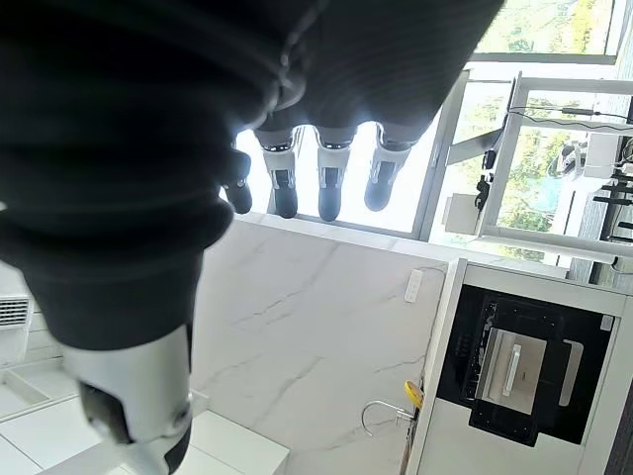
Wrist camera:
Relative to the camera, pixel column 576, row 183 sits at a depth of 1.7 meters.
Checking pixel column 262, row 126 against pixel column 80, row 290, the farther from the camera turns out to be pixel column 262, row 126.
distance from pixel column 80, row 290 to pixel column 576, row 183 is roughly 2.3 meters
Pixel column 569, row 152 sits 1.7 meters from the camera.
